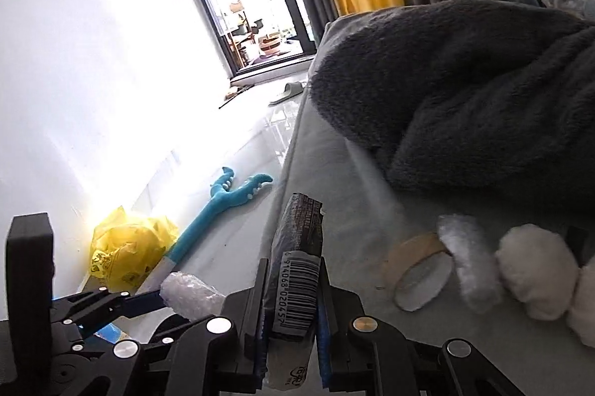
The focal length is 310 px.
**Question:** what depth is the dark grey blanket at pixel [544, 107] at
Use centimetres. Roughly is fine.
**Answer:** ~17 cm

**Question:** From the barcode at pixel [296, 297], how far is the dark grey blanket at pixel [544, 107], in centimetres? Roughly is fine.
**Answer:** ~23 cm

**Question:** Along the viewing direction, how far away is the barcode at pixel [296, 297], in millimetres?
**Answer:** ~94 mm

